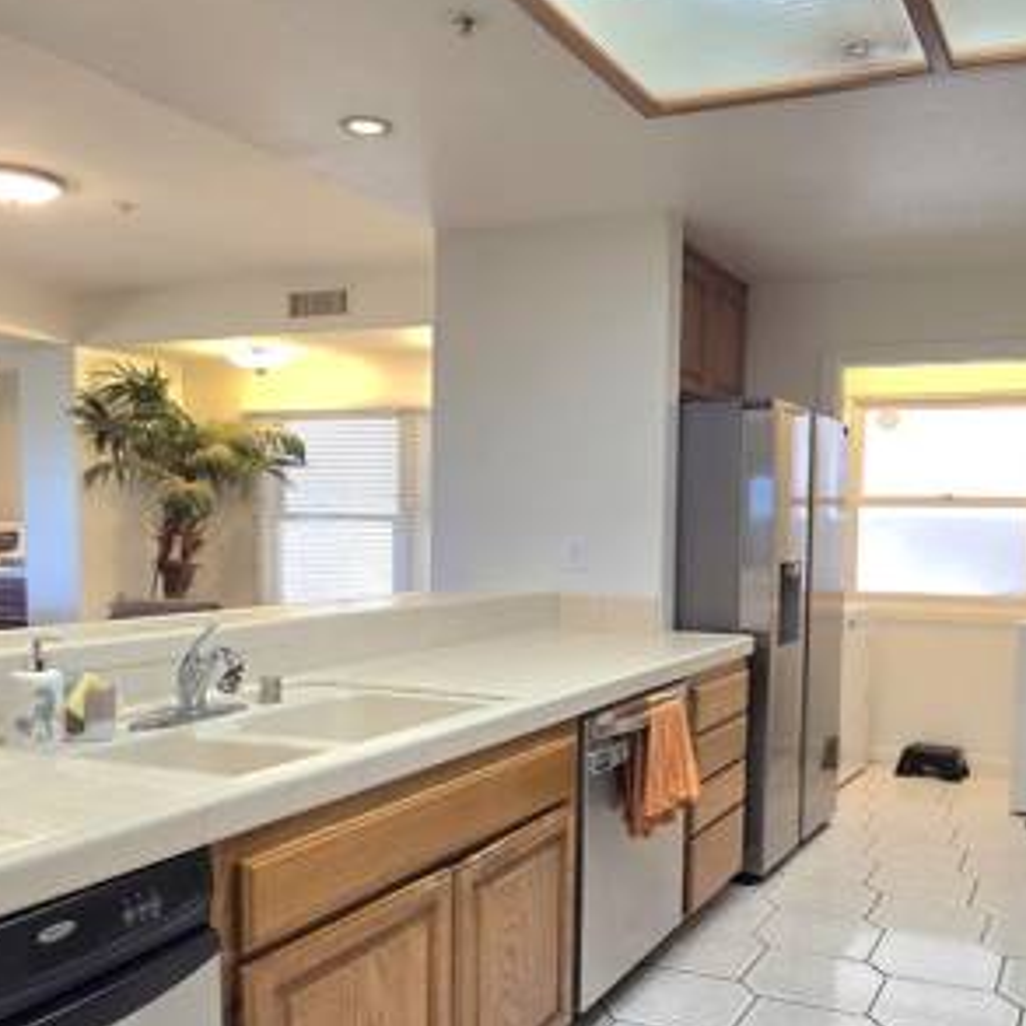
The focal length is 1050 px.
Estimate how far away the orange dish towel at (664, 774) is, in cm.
267.4
